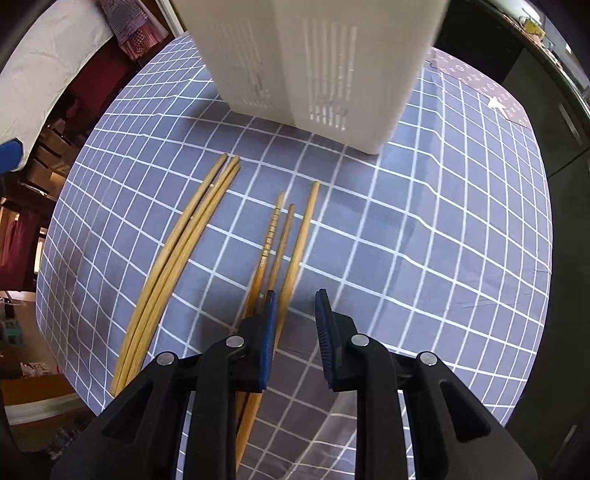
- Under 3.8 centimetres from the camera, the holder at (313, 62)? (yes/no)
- No.
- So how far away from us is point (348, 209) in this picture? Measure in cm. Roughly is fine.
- 14 centimetres.
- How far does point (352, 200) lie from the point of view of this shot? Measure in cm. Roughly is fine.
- 14 centimetres.
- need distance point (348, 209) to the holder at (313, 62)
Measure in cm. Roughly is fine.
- 9 centimetres.
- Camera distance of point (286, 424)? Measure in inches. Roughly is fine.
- 5 inches.
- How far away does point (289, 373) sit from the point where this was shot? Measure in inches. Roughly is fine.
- 5 inches.
